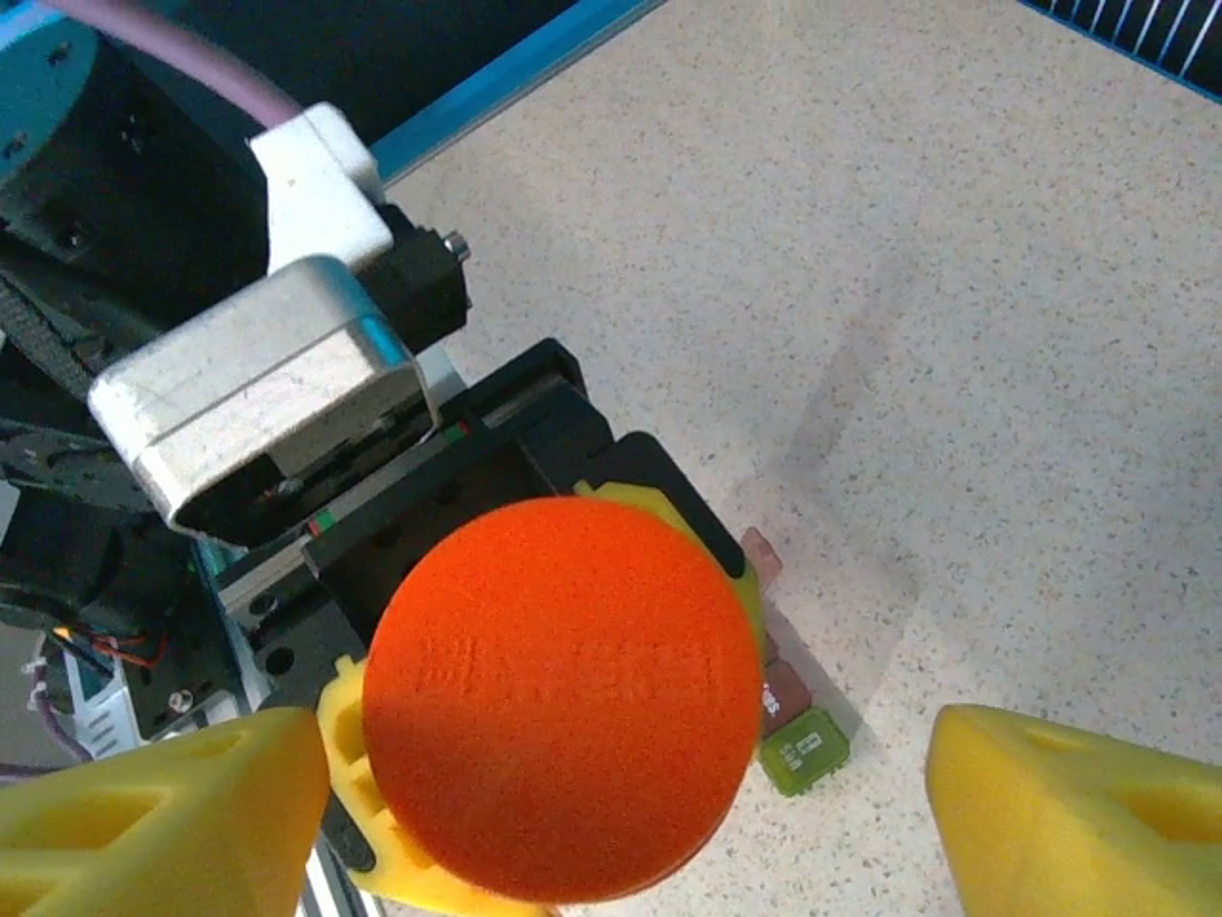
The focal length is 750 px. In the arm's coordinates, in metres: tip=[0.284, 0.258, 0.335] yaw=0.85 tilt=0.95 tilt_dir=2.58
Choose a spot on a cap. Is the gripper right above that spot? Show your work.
Cap: pixel (556, 698)
Spot straight below the gripper: (624, 743)
Error right in the picture ≈ -0.007 m
Error up in the picture ≈ 0.005 m
Picture right, in the arm's axes = (cos(yaw), sin(yaw)) = (cos(0.85), sin(0.85)) = (0.660, 0.751)
Picture up, in the arm's axes = (-sin(yaw), cos(yaw)) = (-0.751, 0.660)
Move = error right · picture right + error up · picture up = -0.007 · (0.660, 0.751) + 0.005 · (-0.751, 0.660) = (-0.008, -0.002) m
Target = tip + move = (0.284, 0.258) + (-0.008, -0.002) = (0.276, 0.256) m
Distance to move = √((-0.008)² + (-0.002)²) = 0.008 m
Lined up (within 0.02 m)? 0.008 < 0.02, so yes
